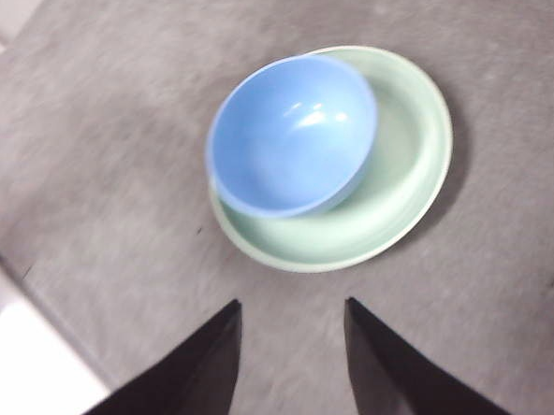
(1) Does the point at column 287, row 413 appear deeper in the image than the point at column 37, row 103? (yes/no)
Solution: No
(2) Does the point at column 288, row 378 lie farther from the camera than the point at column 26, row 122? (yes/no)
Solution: No
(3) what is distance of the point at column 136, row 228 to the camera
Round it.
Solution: 42 cm
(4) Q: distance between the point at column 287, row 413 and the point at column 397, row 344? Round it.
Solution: 24 cm
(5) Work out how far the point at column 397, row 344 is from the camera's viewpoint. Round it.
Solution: 9 cm
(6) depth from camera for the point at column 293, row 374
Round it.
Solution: 31 cm
